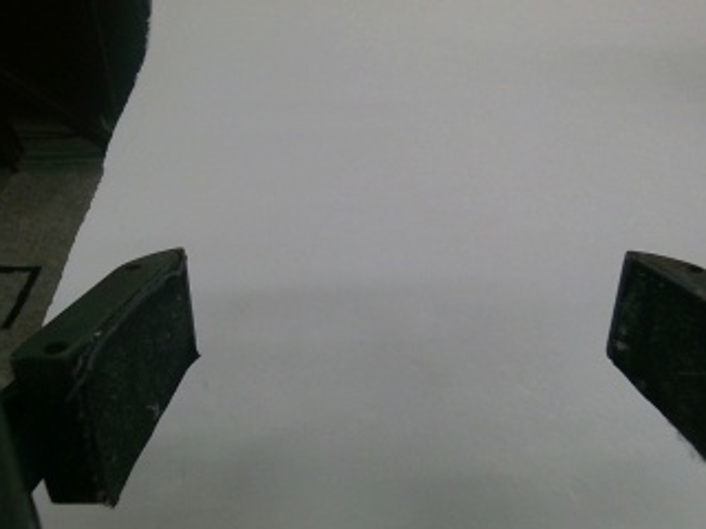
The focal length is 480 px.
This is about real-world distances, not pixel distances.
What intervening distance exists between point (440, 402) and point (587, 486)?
0.05 metres

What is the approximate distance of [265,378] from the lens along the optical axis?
153mm

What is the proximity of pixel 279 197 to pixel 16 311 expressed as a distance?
4.032ft

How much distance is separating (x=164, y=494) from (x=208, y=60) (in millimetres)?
254

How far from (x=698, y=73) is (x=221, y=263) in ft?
1.08

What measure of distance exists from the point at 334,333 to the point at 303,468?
4.6cm

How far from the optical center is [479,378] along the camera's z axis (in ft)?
0.51

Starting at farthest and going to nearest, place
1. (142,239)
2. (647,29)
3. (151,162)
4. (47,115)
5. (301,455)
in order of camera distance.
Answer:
1. (47,115)
2. (647,29)
3. (151,162)
4. (142,239)
5. (301,455)

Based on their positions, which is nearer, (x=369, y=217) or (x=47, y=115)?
(x=369, y=217)

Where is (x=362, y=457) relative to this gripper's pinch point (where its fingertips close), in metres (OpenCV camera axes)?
(-0.007, 0.048, 0.024)

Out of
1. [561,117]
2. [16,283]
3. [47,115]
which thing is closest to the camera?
[561,117]

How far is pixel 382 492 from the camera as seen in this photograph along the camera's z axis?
0.13 m

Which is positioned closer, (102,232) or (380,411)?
(380,411)

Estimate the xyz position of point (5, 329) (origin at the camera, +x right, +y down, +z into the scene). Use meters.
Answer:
(-0.818, 0.154, 1.118)

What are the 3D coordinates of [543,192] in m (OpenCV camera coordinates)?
(0.088, -0.033, 0.221)

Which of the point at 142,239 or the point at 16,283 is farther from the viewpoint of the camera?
the point at 16,283

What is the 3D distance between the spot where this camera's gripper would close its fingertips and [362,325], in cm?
5.7

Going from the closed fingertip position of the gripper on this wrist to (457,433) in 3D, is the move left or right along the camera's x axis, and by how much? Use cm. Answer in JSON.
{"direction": "right", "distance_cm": 2.2}

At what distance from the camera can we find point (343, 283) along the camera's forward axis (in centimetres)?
18.1

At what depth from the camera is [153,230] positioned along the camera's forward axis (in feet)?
0.64

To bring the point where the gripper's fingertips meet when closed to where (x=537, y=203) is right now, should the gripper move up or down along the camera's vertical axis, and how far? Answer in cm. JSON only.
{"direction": "up", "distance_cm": 3.5}

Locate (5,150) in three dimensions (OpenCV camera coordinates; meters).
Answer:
(-1.034, -0.338, 1.413)

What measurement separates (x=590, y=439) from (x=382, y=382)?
0.06 m

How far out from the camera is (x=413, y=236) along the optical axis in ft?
0.65

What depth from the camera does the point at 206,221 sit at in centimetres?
20.0

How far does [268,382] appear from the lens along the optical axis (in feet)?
0.50

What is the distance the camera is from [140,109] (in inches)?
10.04
